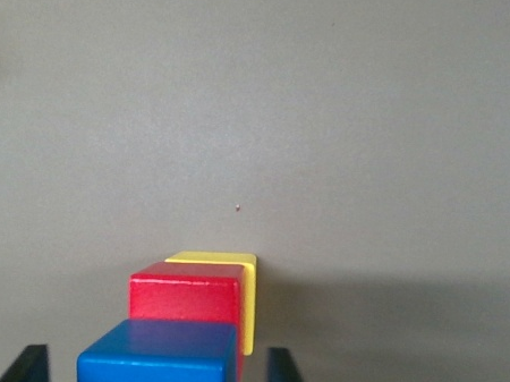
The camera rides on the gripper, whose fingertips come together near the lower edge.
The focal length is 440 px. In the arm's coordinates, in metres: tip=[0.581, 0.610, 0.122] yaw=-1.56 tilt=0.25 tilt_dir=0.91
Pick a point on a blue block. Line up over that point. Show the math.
Blue block: at (156, 381)
Spot straight below the gripper: (162, 364)
Error right in the picture ≈ 0.005 m
Error up in the picture ≈ 0.004 m
Picture right, in the arm's axes = (cos(yaw), sin(yaw)) = (cos(-1.56), sin(-1.56)) = (0.011, -1.000)
Picture up, in the arm's axes = (-sin(yaw), cos(yaw)) = (1.000, 0.011)
Move = error right · picture right + error up · picture up = 0.005 · (0.011, -1.000) + 0.004 · (1.000, 0.011) = (0.004, -0.005) m
Target = tip + move = (0.581, 0.610) + (0.004, -0.005) = (0.585, 0.605) m
Distance to move = √(0.004² + (-0.005)²) = 0.006 m
Lined up already (within 0.02 m)? 0.006 < 0.02, so yes
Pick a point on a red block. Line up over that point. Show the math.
Red block: at (194, 293)
Spot straight below the gripper: (162, 364)
Error right in the picture ≈ 0.008 m
Error up in the picture ≈ 0.023 m
Picture right, in the arm's axes = (cos(yaw), sin(yaw)) = (cos(-1.56), sin(-1.56)) = (0.011, -1.000)
Picture up, in the arm's axes = (-sin(yaw), cos(yaw)) = (1.000, 0.011)
Move = error right · picture right + error up · picture up = 0.008 · (0.011, -1.000) + 0.023 · (1.000, 0.011) = (0.023, -0.008) m
Target = tip + move = (0.581, 0.610) + (0.023, -0.008) = (0.604, 0.602) m
Distance to move = √(0.023² + (-0.008)²) = 0.024 m
Lined up already (within 0.02 m)? 0.024 ≥ 0.02, so no
